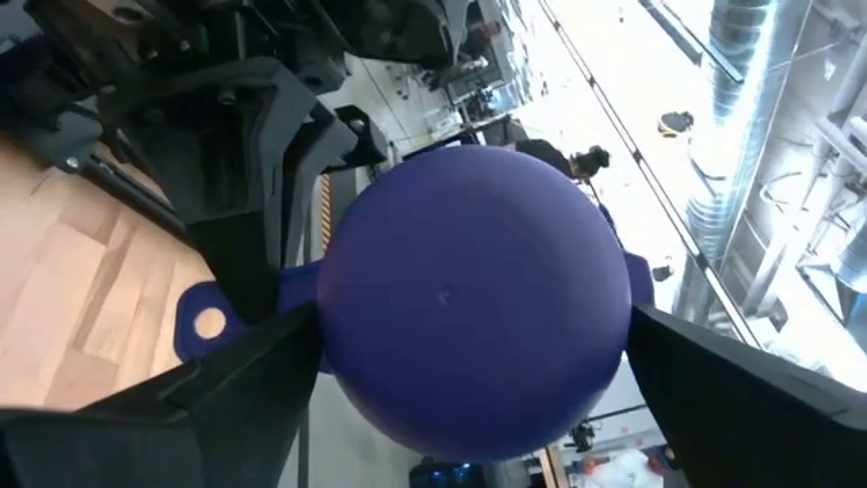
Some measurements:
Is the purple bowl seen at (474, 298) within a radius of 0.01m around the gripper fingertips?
nope
